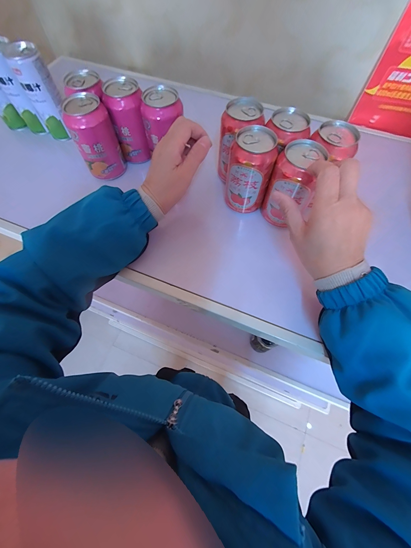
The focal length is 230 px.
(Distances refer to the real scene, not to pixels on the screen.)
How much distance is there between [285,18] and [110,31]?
424 mm

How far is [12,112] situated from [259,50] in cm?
50.8

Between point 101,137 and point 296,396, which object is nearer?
point 101,137

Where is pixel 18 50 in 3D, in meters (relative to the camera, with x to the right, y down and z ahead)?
(-0.300, -0.358, 0.372)

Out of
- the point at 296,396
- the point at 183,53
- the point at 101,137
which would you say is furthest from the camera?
the point at 296,396

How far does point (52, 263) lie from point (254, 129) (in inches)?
12.11

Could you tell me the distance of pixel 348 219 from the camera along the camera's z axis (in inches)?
8.92

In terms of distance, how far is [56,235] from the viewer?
0.280m

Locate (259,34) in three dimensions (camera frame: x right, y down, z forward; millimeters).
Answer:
(106, -472, 457)

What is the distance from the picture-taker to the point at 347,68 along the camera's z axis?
1.503 feet

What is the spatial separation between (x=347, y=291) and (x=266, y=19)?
1.747 ft

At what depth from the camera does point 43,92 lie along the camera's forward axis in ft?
1.306

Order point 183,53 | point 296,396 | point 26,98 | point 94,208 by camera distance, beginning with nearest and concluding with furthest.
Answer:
point 94,208
point 26,98
point 183,53
point 296,396

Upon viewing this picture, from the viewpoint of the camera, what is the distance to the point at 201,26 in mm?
492

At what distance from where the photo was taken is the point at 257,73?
0.509 m

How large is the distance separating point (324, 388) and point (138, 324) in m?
0.866

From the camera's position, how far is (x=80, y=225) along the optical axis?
28.1 centimetres

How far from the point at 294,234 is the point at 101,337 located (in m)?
1.434

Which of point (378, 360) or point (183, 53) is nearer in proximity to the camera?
point (378, 360)

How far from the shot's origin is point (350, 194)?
22.5 centimetres

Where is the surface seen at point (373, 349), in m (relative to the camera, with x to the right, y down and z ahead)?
(0.161, 0.072, 0.223)

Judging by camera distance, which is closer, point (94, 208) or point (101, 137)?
point (94, 208)

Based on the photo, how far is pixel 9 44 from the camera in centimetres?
37.3
